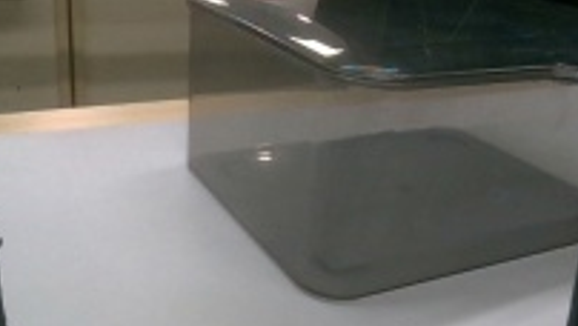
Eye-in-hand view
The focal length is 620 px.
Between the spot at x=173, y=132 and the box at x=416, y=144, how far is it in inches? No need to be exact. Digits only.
8
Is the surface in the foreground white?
Yes, the surface in the foreground is white.
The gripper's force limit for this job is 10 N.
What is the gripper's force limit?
The gripper's force limit is 10 N.
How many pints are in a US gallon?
There are 8 US pints in a US gallon.
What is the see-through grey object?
It is a tinted plastic-looking container, like a bin or box.
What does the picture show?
A close view of a smoky, see-through container with a dark, glossy top on a white surface.
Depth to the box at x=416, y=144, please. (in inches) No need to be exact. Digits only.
10
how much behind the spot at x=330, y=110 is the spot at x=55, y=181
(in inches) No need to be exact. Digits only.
4
